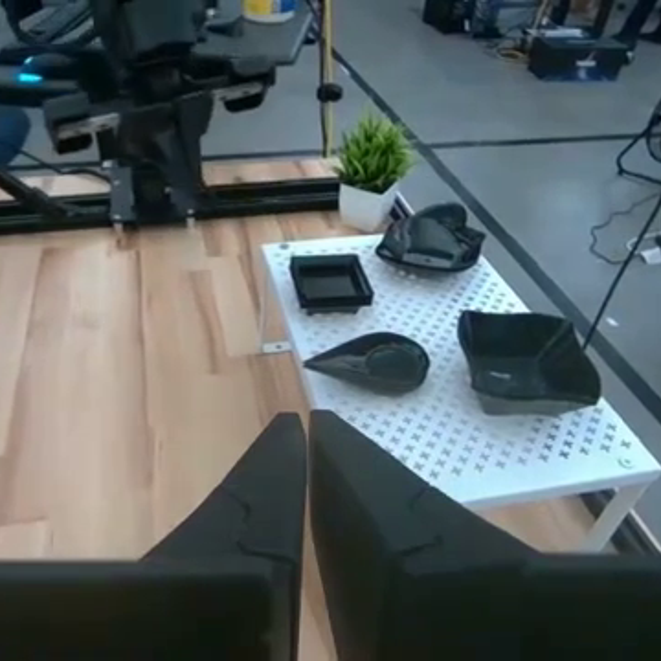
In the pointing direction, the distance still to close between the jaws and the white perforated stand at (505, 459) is 253 mm.
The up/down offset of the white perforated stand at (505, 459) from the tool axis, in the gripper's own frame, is 167 mm down.
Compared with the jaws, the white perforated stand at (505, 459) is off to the right.
